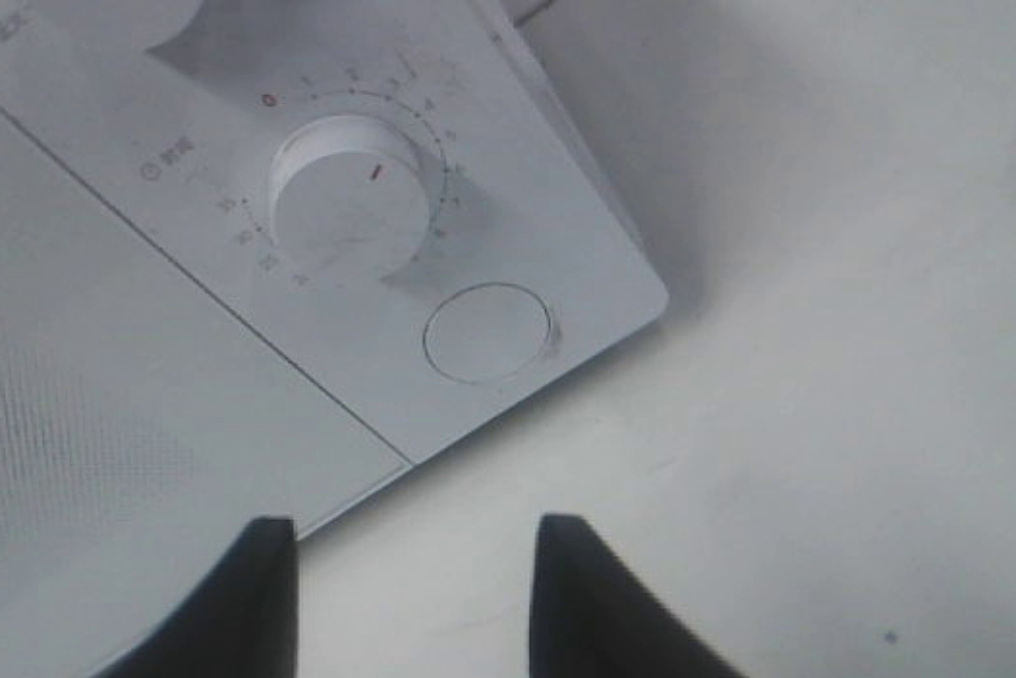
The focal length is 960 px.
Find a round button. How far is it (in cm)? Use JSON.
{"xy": [491, 331], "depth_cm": 26.5}
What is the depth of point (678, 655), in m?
0.085
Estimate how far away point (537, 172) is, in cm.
23.7
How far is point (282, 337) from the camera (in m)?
0.257
